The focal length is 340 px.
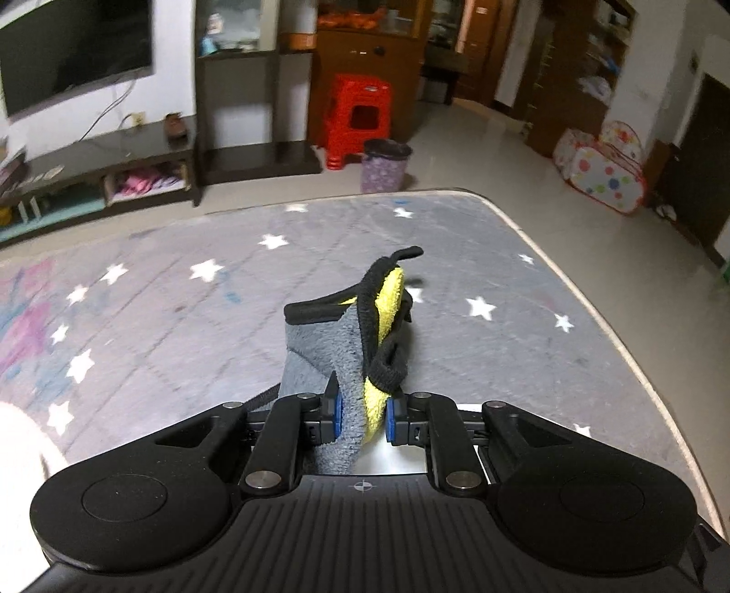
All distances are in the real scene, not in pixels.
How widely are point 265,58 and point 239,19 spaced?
1.130ft

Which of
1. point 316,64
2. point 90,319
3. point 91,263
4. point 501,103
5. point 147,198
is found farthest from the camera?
point 501,103

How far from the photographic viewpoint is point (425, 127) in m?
2.687

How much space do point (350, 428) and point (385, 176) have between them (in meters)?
1.584

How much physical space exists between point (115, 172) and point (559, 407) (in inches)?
67.76

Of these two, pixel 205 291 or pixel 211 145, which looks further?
pixel 211 145

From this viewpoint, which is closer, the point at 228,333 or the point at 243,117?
the point at 228,333

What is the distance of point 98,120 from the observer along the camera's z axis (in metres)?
1.337

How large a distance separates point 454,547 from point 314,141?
84.52 inches

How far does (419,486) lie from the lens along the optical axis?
0.197 ft

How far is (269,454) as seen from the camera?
68mm

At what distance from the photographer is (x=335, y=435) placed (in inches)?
3.91

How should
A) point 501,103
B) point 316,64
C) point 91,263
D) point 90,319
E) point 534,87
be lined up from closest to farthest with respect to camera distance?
1. point 90,319
2. point 91,263
3. point 316,64
4. point 534,87
5. point 501,103

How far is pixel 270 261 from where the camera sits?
27.5 centimetres

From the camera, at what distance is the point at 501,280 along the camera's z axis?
11.79 inches

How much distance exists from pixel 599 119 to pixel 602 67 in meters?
0.592

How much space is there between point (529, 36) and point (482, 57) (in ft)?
2.519

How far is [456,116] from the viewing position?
3.202 m

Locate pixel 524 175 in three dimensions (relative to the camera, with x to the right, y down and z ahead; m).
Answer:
(1.255, -0.952, 2.315)

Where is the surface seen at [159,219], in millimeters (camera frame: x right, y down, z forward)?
(-926, -359, 1335)

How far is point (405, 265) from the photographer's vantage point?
0.294 metres

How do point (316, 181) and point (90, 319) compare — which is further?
point (316, 181)

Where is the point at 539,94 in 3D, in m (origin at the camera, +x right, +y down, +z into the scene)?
(1.849, -2.131, 2.741)
